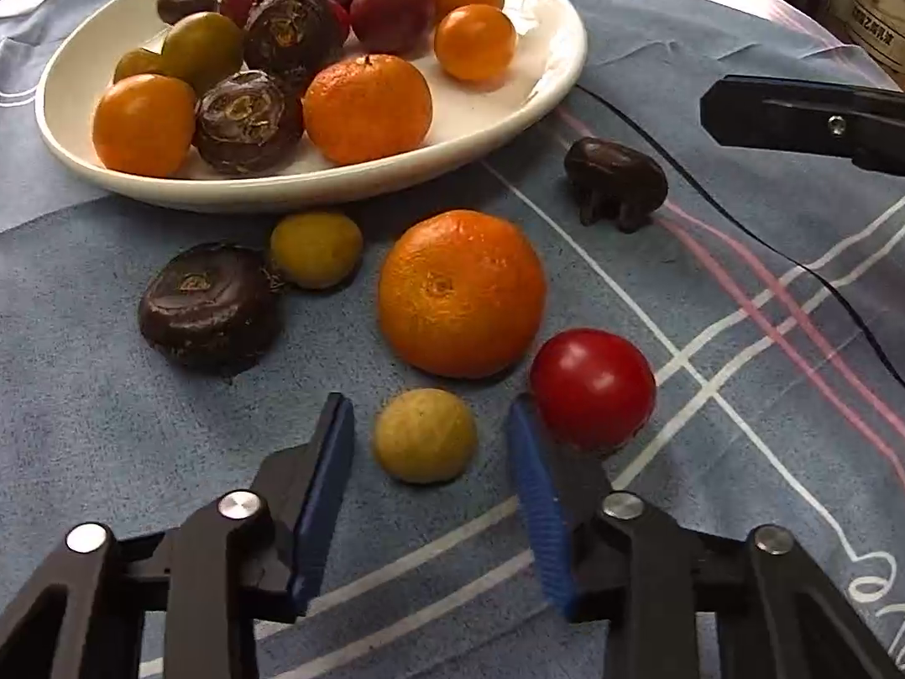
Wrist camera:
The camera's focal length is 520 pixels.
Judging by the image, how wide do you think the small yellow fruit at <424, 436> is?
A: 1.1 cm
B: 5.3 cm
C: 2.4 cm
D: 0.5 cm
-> C: 2.4 cm
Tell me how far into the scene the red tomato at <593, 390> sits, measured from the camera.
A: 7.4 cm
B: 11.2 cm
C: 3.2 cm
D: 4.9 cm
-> B: 11.2 cm
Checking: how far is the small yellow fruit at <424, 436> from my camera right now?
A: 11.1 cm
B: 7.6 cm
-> A: 11.1 cm
